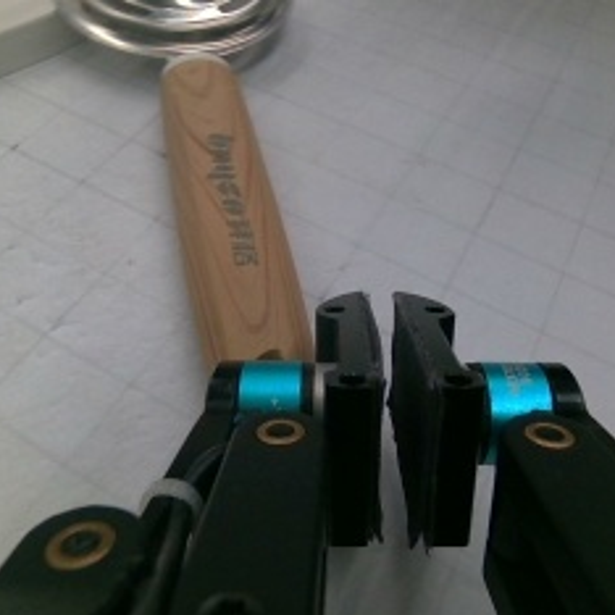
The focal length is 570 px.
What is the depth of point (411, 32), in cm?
19.7
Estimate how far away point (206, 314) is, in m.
0.104
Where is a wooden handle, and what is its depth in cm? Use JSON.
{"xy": [243, 285], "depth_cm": 10.3}
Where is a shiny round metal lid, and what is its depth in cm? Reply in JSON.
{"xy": [148, 27], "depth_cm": 16.3}
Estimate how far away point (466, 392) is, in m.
0.073
